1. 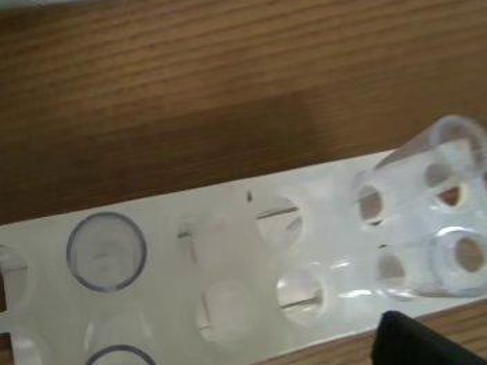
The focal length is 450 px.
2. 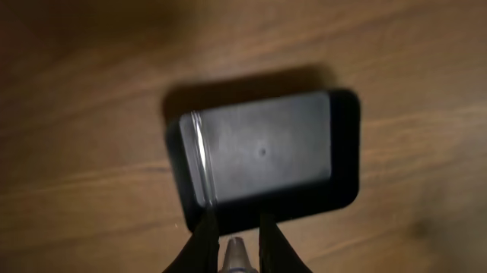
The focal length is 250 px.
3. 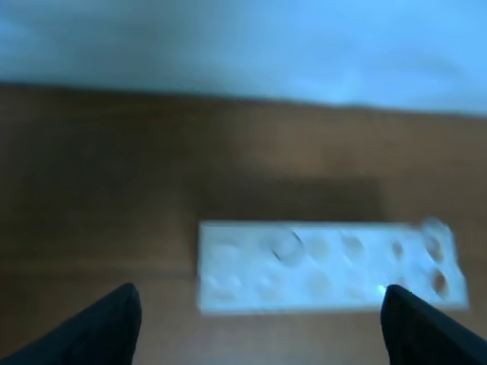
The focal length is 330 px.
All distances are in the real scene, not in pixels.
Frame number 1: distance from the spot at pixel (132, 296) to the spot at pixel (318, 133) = 6.6 inches.
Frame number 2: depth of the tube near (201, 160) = 10.3 inches.
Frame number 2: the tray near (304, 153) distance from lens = 11.0 inches.
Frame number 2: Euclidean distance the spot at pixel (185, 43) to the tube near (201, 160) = 4.6 inches.
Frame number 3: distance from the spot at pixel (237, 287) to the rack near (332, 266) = 2.5 inches.
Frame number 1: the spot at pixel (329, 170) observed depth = 6.2 inches.
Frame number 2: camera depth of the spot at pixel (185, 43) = 9.0 inches.
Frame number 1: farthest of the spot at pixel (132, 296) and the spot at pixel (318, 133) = The spot at pixel (318, 133).
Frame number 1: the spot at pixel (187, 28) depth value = 10.2 inches.
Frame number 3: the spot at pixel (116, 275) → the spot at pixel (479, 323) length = 13.4 inches.
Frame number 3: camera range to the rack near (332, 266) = 8.4 inches.
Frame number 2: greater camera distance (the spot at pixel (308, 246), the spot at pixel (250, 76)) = The spot at pixel (308, 246).
